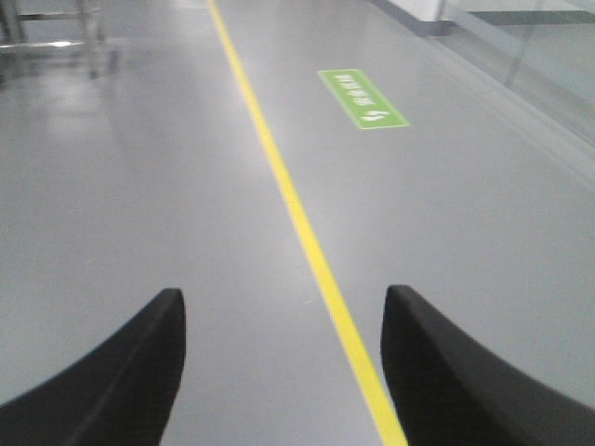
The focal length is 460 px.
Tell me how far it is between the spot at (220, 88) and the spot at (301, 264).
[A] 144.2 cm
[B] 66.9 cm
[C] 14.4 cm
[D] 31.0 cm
A
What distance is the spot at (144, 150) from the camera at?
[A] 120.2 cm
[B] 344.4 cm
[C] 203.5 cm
C
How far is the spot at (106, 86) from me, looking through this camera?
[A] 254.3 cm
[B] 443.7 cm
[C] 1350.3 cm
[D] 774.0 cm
A
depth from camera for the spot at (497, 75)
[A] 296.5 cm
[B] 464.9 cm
A
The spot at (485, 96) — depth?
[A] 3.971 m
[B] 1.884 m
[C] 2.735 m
C
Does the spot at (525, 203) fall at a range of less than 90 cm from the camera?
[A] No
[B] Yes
A
